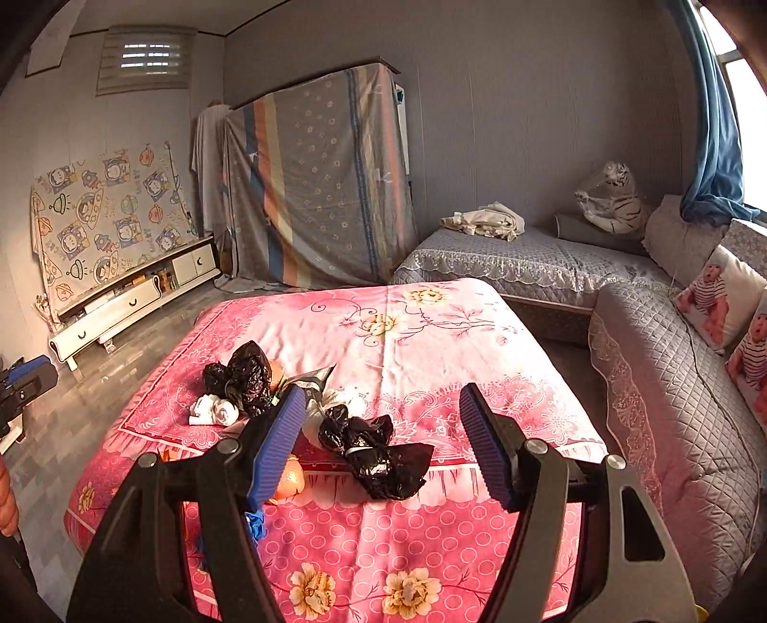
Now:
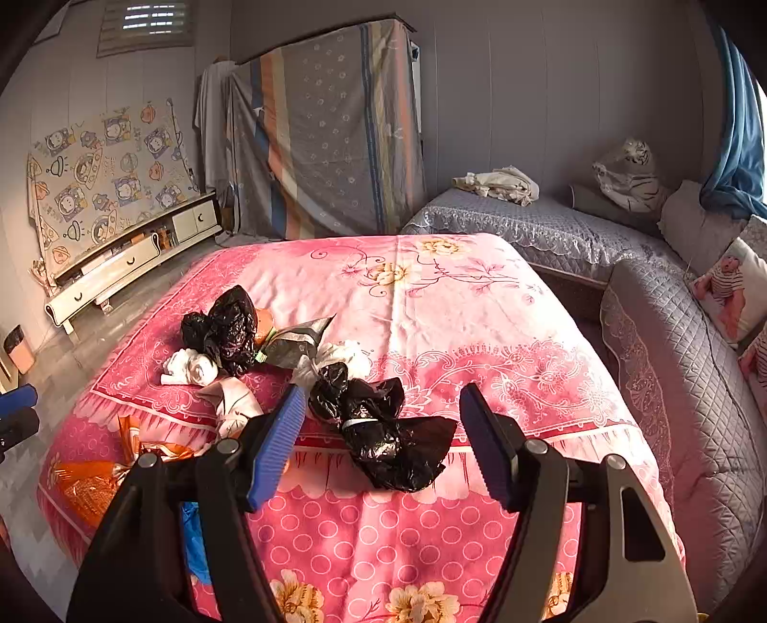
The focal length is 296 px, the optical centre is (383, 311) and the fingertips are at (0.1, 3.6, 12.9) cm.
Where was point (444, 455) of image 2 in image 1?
[425, 472]
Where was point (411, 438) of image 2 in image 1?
[399, 460]
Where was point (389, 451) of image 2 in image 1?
[382, 470]
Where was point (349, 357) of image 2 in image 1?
[349, 400]
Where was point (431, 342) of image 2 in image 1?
[416, 384]
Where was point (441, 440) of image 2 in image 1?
[423, 461]
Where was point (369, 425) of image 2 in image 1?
[366, 451]
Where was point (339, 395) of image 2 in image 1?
[342, 429]
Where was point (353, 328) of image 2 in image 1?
[351, 374]
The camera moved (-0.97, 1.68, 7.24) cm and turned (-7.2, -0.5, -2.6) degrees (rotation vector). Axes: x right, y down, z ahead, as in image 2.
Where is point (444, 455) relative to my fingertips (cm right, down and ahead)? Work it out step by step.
Match in image 1: (425, 472)
Lens distortion: too large to triangulate
Depth by eye: about 20.0 cm
Right of the camera: about 4.6 cm
Down from the camera: about 10.8 cm
Offset = (right, down, depth) - fingertips = (4.6, 10.8, 20.0) - (0.1, 3.6, 12.9) = (4.5, 7.2, 7.1) cm
Would the fingertips close on that exact spot? no
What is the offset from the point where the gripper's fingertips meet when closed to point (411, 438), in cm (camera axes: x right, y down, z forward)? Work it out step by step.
Match in image 1: (399, 460)
Lens distortion: too large to triangulate
Depth by eye: about 20.8 cm
Right of the camera: about 2.1 cm
Down from the camera: about 9.6 cm
Offset = (right, down, depth) - fingertips = (2.1, 9.6, 20.8) - (0.1, 3.6, 12.9) = (2.0, 6.0, 7.9) cm
Would the fingertips close on that exact spot? no
